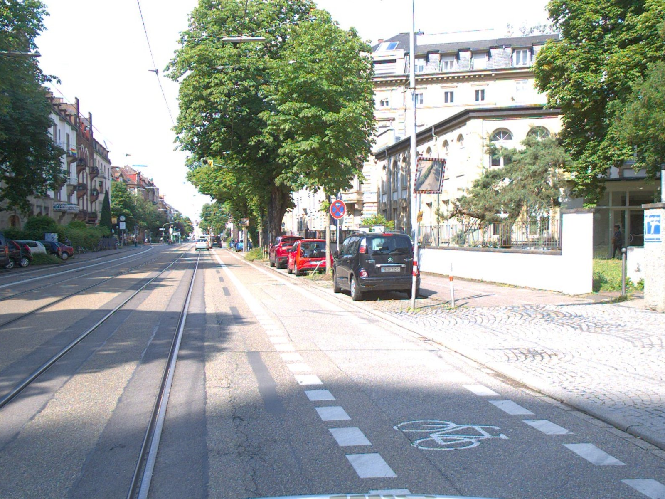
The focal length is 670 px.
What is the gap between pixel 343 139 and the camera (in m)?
23.6

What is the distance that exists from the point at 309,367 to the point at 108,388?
2454mm

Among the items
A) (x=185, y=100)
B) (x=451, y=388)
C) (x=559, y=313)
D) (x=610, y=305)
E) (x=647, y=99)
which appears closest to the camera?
(x=451, y=388)

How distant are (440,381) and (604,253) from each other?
30.5 m

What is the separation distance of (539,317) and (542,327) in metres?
0.86

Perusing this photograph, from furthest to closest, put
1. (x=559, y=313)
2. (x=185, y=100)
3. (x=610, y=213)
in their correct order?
(x=185, y=100)
(x=610, y=213)
(x=559, y=313)

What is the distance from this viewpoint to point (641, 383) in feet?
25.0

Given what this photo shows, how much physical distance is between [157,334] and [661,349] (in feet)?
25.2

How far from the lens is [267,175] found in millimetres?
40962

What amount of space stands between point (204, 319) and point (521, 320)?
19.6 feet

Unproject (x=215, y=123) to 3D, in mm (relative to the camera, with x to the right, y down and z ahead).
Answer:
(-7955, -8182, 45806)

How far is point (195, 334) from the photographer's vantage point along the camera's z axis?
36.4ft

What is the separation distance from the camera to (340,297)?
1861 cm

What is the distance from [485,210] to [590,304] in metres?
15.6

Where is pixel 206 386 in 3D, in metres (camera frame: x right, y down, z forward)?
(-1.33, 1.38, 7.14)

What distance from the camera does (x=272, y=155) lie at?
41745mm

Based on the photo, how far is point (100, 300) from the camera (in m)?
17.1

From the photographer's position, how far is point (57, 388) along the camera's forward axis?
23.0 ft

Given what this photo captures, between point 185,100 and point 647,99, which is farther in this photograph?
point 185,100

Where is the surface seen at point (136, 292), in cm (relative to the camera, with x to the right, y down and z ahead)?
(-566, 120, 1949)

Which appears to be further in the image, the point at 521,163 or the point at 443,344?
the point at 521,163

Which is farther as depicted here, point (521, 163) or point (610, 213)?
point (610, 213)

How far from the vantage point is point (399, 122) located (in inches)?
2588
